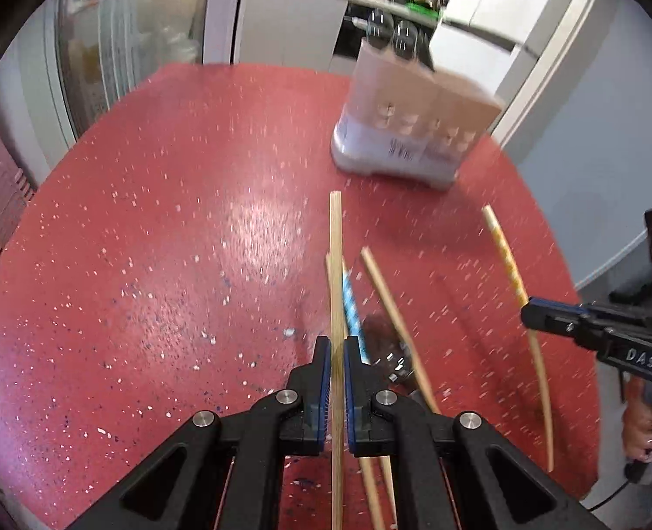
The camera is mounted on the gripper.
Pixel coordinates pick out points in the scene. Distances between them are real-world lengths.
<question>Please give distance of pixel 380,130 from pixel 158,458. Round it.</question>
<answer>Around 0.26 m</answer>
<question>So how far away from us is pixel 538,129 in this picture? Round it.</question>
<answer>Around 0.38 m</answer>
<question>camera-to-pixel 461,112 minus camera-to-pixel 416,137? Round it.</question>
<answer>Around -0.03 m</answer>
